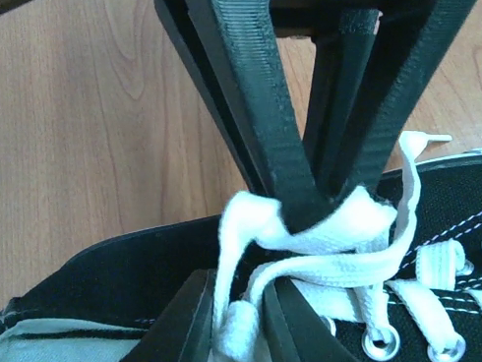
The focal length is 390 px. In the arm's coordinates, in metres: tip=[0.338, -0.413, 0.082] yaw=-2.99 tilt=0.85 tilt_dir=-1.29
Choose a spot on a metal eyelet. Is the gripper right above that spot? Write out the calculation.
Metal eyelet: pixel (384, 351)
Going straight down, the gripper lands at: (240, 295)
Error right in the image ≈ 0.035 m
Error up in the image ≈ -0.013 m
Image right, in the arm's axes = (cos(yaw), sin(yaw)) = (cos(-2.99), sin(-2.99)) = (-0.989, -0.151)
Image up, in the arm's axes = (-sin(yaw), cos(yaw)) = (0.151, -0.989)
Move = error right × image right + error up × image up = 0.035 × (-0.989, -0.151) + (-0.013) × (0.151, -0.989) = (-0.037, 0.008) m
Target = tip + move = (0.338, -0.413) + (-0.037, 0.008) = (0.301, -0.405) m
Length of the move = √((-0.037)² + 0.008²) = 0.038 m
Lined up (within 0.02 m)? 0.038 ≥ 0.02, so no
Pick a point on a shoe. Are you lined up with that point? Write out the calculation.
Shoe: pixel (439, 301)
Going straight down, the gripper lands at: (240, 295)
Error right in the image ≈ 0.050 m
Error up in the image ≈ -0.002 m
Image right, in the arm's axes = (cos(yaw), sin(yaw)) = (cos(-2.99), sin(-2.99)) = (-0.989, -0.151)
Image up, in the arm's axes = (-sin(yaw), cos(yaw)) = (0.151, -0.989)
Move = error right × image right + error up × image up = 0.050 × (-0.989, -0.151) + (-0.002) × (0.151, -0.989) = (-0.050, -0.006) m
Target = tip + move = (0.338, -0.413) + (-0.050, -0.006) = (0.288, -0.419) m
Length of the move = √((-0.050)² + (-0.006)²) = 0.050 m
Lined up (within 0.02 m)? 0.050 ≥ 0.02, so no
